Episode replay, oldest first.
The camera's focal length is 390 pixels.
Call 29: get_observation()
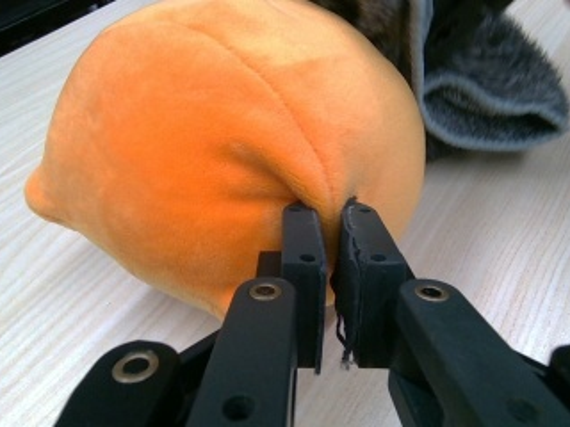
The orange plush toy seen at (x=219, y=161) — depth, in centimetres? 9.6 centimeters
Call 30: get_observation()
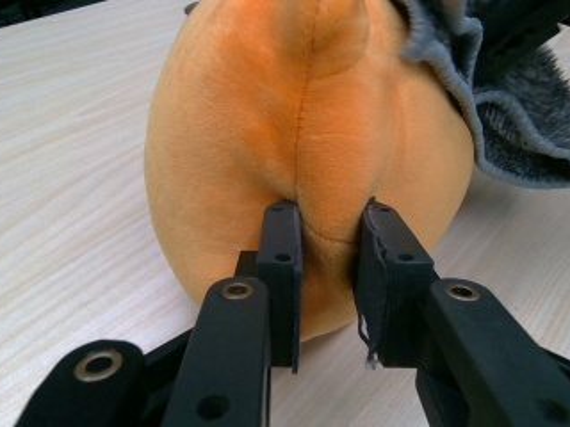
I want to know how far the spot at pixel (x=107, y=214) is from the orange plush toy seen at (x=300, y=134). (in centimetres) 14.9 centimeters
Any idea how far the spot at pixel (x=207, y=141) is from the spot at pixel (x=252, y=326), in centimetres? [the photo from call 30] 5.3 centimeters
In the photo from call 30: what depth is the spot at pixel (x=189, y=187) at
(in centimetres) 10.5 centimeters
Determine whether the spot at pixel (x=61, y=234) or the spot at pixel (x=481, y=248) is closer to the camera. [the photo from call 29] the spot at pixel (x=481, y=248)
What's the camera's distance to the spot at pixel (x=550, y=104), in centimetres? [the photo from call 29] 15.7 centimeters
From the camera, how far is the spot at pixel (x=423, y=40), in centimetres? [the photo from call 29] 15.4 centimeters
